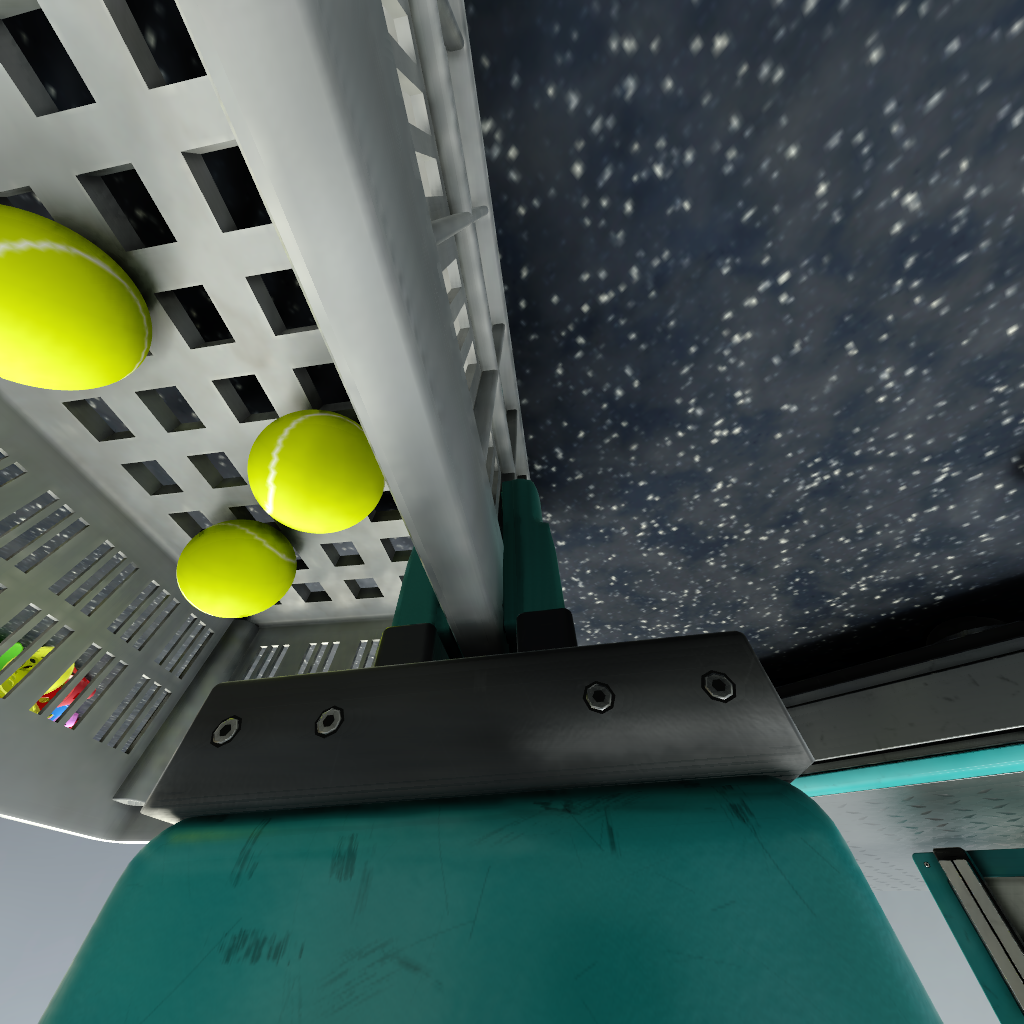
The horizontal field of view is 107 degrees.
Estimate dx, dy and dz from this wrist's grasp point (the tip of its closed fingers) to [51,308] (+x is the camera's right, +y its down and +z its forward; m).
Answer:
(-0.161, -0.079, 0.006)

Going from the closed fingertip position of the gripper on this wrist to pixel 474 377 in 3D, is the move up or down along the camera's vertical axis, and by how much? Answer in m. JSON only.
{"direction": "up", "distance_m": 0.047}

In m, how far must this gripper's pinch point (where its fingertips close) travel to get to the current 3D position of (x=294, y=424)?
0.12

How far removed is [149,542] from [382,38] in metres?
0.36

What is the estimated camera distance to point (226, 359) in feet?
0.66

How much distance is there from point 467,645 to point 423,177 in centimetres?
17.9

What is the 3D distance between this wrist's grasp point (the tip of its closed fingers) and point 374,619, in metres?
0.26

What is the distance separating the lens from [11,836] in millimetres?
1172

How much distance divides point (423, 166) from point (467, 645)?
0.18 metres

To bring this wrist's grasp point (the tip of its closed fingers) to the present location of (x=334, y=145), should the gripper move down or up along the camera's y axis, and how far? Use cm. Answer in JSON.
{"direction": "up", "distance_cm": 3.5}

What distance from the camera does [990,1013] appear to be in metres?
0.97

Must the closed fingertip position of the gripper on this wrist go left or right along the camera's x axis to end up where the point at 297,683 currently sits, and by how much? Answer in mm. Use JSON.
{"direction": "left", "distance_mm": 32}

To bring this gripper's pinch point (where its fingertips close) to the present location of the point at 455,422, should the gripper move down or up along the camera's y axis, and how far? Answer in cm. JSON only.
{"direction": "up", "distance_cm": 1.9}

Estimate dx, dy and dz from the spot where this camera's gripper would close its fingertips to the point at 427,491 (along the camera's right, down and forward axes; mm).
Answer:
(-6, -8, -77)

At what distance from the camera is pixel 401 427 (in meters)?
0.05

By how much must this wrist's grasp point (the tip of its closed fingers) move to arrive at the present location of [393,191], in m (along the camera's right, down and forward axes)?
(-0.006, -0.039, -0.091)

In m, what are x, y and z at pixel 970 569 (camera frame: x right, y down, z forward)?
(0.427, 0.054, 0.353)

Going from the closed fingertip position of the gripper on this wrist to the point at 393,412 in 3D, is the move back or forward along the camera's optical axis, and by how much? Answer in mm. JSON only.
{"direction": "back", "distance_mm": 85}

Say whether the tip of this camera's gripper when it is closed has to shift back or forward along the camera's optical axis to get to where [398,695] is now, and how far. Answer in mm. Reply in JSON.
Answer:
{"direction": "back", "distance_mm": 68}

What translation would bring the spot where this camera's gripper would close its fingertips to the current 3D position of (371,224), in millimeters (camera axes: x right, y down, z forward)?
(-7, -32, -96)
